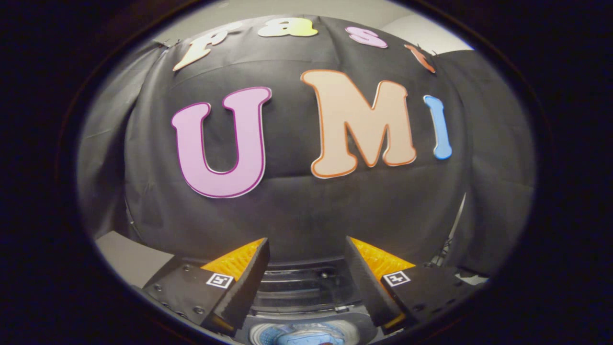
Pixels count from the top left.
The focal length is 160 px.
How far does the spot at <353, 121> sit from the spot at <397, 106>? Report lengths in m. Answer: 0.167
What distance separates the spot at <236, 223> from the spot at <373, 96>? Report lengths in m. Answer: 0.532
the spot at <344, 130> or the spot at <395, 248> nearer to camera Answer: spot at <344, 130>
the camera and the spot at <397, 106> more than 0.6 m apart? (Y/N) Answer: N
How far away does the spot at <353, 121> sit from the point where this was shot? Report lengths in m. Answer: 0.344
